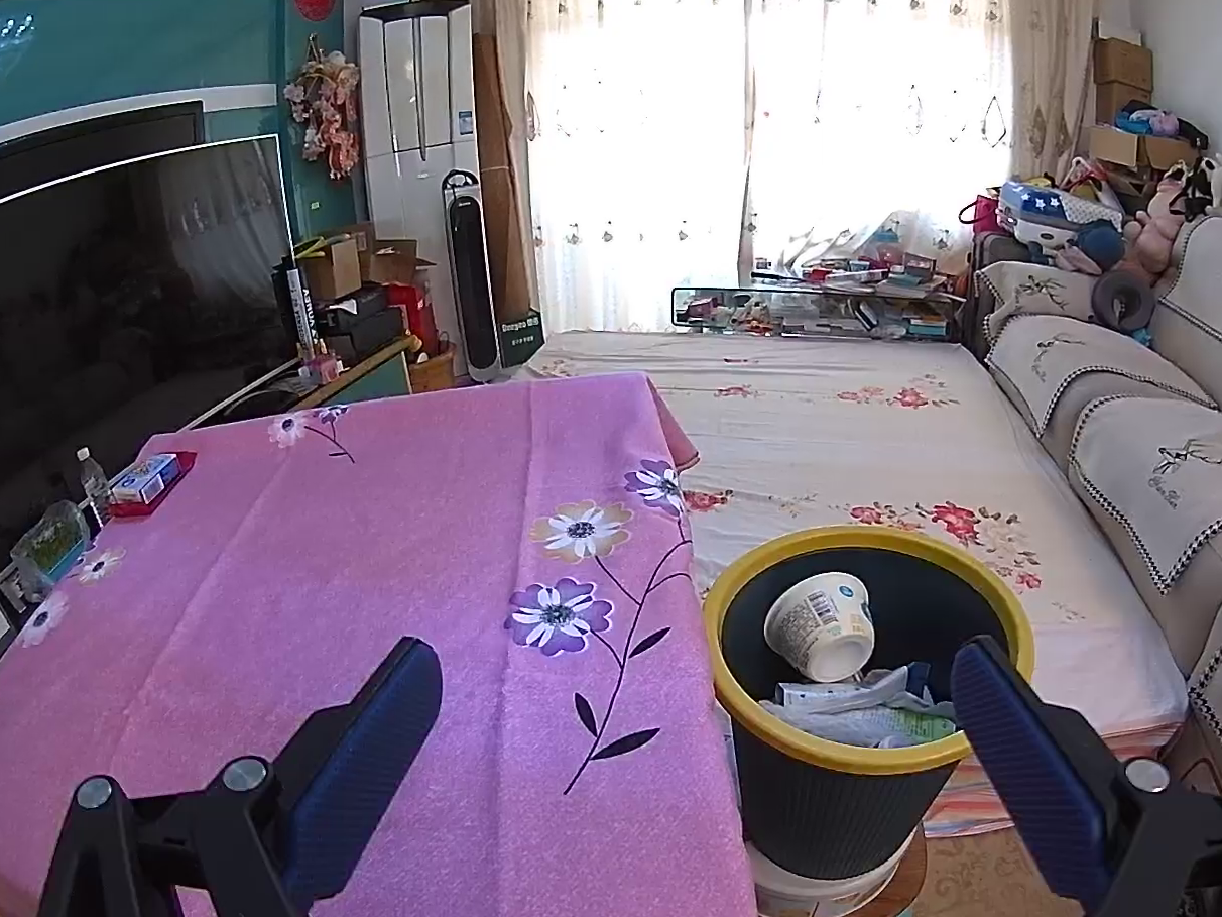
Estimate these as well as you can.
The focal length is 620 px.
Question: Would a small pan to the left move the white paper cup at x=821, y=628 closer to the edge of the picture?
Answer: yes

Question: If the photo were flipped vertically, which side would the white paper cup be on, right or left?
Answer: right

